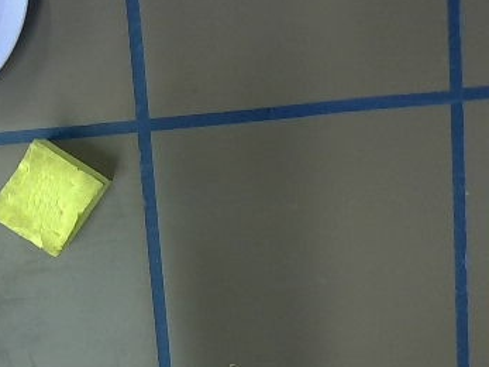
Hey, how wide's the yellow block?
5.6 centimeters

